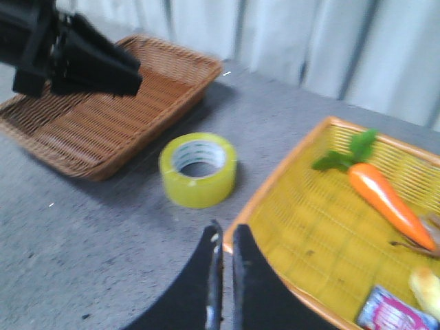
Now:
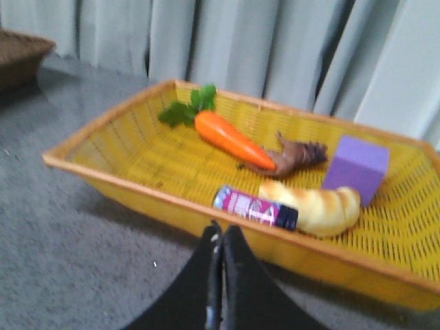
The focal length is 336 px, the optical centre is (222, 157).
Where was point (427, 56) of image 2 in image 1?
out of view
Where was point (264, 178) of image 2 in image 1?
[419, 255]
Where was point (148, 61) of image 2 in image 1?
[306, 71]
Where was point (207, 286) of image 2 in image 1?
on the gripper
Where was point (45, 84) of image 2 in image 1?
[211, 106]
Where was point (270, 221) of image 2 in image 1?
out of view
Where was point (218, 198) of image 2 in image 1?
[369, 308]
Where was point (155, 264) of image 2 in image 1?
out of view
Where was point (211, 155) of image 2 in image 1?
[362, 214]
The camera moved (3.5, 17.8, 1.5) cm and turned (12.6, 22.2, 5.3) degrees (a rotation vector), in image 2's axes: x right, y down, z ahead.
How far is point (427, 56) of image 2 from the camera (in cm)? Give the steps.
Match in image 1: out of view, so can't triangulate
Depth by eye ≈ 58.8 cm
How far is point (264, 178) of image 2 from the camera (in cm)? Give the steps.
Match in image 1: (419, 255)
Lens distortion: small
Without the rotation = (419, 255) rotated by (-12.6, -22.2, -5.3) degrees = (289, 309)
Parallax in y = 309 - 178 = 131 px
Pixels from centre = 309 - 157 = 152 px
Depth = (focal length × move down - pixels from centre × move ahead) / parallax = (336 × 17.8 - 152 × 1.5) / 131 = (5980.8 - 228) / 131 = 5752.8 / 131 = 43.9 cm
